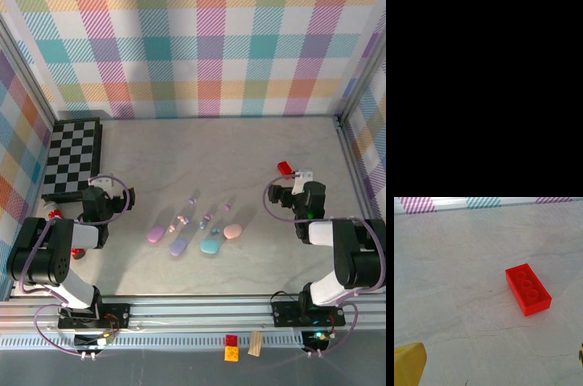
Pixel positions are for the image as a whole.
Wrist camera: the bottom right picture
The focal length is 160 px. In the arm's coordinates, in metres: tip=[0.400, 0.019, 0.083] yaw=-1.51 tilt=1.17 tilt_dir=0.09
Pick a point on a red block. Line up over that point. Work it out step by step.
Red block: pixel (528, 289)
Spot straight below the gripper: (507, 377)
Offset right in the image ≈ 0.028 m
Offset up in the image ≈ 0.085 m
Image right, in the arm's axes = (cos(yaw), sin(yaw)) = (cos(-1.51), sin(-1.51)) = (0.061, -0.998)
Image up, in the arm's axes = (-sin(yaw), cos(yaw)) = (0.998, 0.061)
Move = offset right × image right + offset up × image up = 0.028 × (0.061, -0.998) + 0.085 × (0.998, 0.061) = (0.087, -0.023) m
New position = tip + move = (0.400, 0.019) + (0.087, -0.023) = (0.487, -0.004) m
Length of the move = √(0.087² + (-0.023)²) = 0.090 m
Lined up before the move (within 0.02 m)? 0.090 ≥ 0.02, so no
